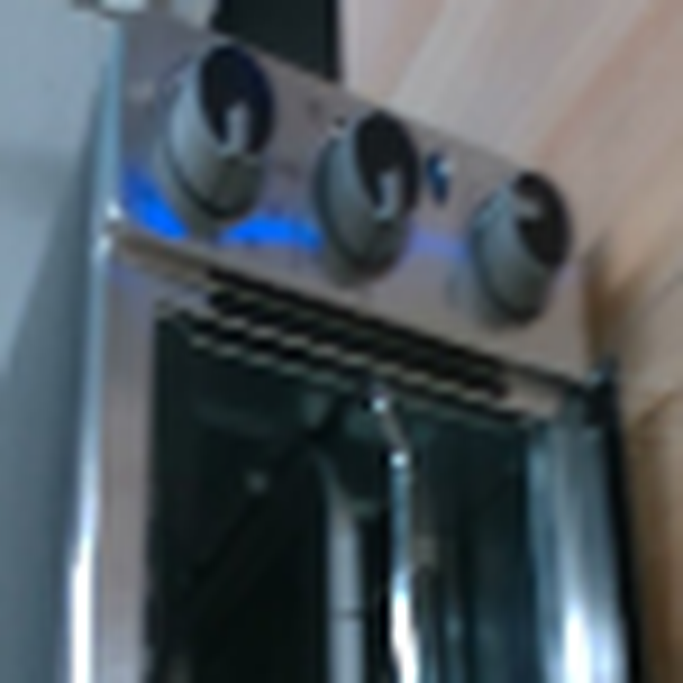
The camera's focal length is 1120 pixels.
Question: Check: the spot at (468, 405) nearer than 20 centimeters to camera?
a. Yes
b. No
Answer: b

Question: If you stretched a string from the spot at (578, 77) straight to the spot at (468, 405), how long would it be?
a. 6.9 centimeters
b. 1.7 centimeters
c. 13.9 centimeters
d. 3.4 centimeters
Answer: c

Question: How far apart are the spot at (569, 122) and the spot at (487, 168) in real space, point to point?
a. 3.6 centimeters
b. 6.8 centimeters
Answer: b

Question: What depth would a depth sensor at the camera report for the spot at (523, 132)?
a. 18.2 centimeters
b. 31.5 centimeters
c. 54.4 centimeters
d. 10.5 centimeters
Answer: c

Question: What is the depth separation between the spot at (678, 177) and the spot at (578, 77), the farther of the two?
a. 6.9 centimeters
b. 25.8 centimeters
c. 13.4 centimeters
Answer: a

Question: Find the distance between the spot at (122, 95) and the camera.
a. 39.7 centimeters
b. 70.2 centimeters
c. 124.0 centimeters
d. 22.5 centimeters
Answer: a

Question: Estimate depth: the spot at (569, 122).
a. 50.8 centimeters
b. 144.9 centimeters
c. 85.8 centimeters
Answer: a

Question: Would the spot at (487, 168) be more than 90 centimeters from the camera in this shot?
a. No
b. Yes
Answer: a

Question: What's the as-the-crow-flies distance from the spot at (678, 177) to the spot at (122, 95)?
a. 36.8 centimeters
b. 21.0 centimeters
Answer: b

